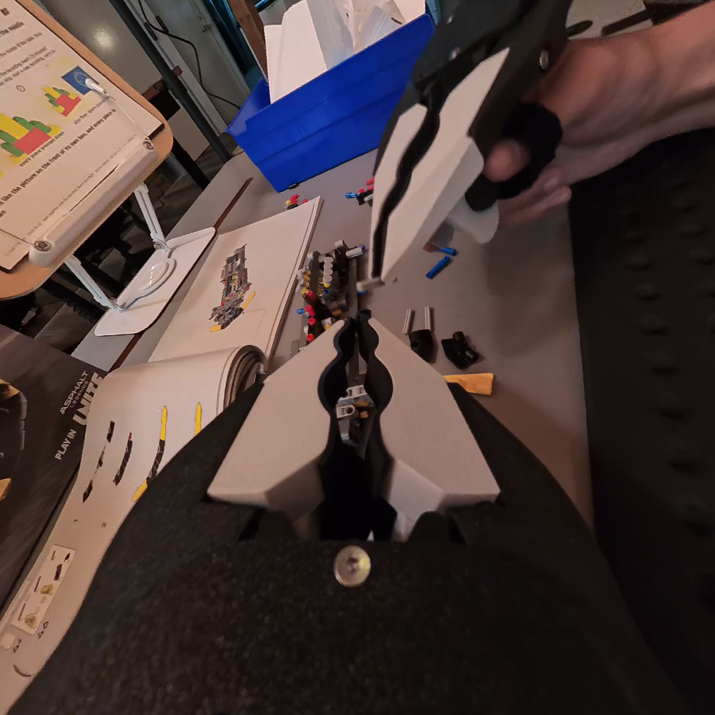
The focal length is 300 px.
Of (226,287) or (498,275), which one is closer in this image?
(498,275)

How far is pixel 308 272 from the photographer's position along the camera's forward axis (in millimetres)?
272

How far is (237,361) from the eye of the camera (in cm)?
24.5

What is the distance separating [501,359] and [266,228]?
1.239ft

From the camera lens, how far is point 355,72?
1.158 ft

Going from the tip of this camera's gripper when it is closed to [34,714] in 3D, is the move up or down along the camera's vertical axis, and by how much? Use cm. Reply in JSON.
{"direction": "down", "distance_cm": 6.1}

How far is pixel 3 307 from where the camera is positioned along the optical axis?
1557mm

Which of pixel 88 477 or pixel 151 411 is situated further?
pixel 88 477

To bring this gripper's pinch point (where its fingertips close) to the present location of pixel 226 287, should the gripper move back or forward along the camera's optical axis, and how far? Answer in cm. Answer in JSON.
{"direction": "forward", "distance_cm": 23.3}

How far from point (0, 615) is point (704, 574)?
46.2 centimetres

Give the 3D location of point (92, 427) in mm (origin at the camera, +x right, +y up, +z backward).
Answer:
(-262, -69, -297)

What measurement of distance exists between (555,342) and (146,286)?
1.825 feet

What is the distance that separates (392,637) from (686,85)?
260 millimetres

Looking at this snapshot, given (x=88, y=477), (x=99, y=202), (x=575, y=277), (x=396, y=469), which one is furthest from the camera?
(x=99, y=202)

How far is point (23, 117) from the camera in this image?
1.087 feet

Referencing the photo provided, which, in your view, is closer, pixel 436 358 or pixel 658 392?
pixel 658 392

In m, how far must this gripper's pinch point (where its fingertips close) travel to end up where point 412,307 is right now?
0.10

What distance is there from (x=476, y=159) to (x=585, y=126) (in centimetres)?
7.7

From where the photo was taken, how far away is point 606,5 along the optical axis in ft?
1.23

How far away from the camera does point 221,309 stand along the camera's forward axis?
359 millimetres

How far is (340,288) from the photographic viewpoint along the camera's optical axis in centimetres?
27.8

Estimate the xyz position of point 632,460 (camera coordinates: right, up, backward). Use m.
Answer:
(0.115, -0.043, -0.125)

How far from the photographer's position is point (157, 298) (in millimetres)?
457

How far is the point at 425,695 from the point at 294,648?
0.058ft

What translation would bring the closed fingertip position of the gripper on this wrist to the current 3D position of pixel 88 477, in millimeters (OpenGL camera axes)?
(-254, -128, -131)

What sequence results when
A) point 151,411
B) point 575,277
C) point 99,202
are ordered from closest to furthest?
point 575,277
point 151,411
point 99,202

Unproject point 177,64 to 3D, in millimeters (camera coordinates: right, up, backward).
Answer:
(-2212, 3606, -3694)
